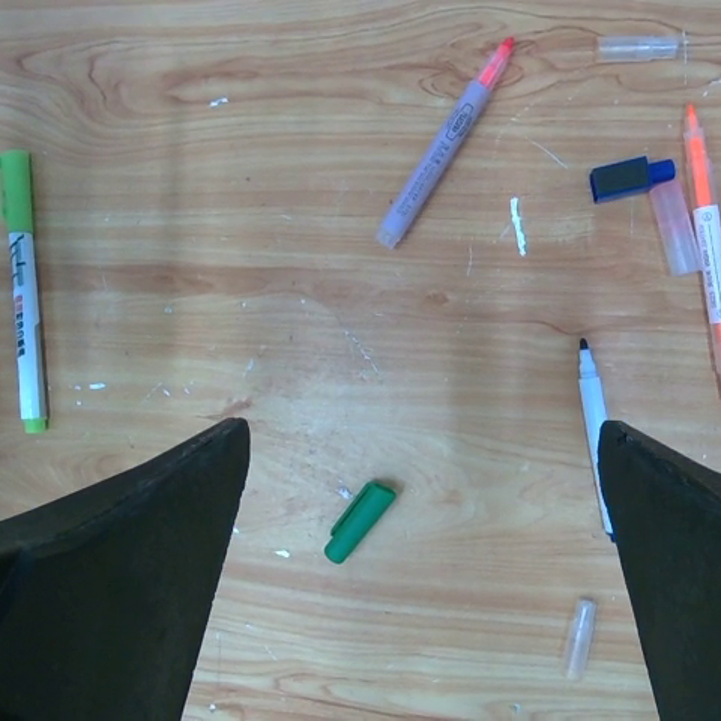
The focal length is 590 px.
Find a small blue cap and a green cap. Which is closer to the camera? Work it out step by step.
Small blue cap: pixel (633, 176), depth ≈ 24.1 cm
Green cap: pixel (15, 191), depth ≈ 28.5 cm
Comparison: 24.1 < 28.5
Closer: small blue cap
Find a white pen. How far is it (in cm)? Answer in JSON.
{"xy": [589, 382], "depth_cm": 24.8}
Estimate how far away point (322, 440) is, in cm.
27.3
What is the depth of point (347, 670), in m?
0.27
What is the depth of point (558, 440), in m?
0.26
